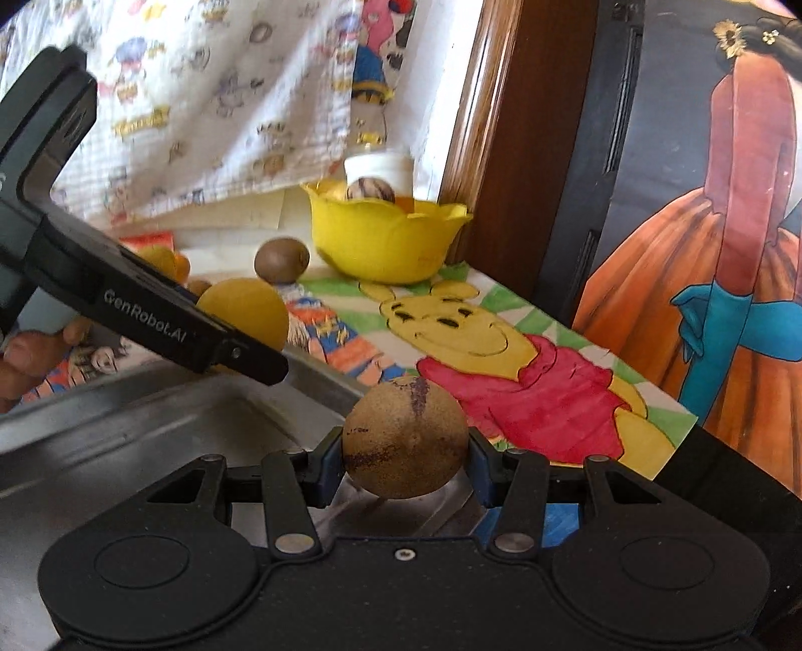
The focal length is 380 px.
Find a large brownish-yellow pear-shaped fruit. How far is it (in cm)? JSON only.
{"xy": [405, 437], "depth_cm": 11.2}
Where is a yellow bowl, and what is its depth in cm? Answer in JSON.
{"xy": [366, 238], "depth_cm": 38.0}
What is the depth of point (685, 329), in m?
0.467
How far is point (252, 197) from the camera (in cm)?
45.4
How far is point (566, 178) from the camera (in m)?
0.594
